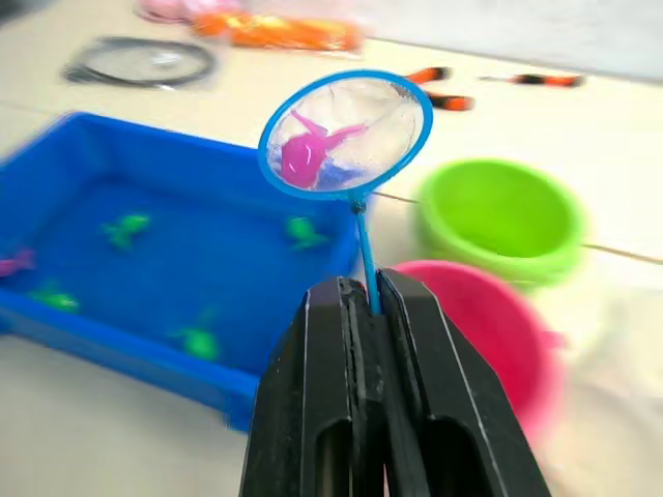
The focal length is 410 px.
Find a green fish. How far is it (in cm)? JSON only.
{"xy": [120, 233], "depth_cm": 35.3}
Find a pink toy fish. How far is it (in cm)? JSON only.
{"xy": [305, 150], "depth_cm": 17.8}
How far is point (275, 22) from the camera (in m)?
0.644
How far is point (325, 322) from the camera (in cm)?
7.0
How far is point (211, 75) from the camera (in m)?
0.603
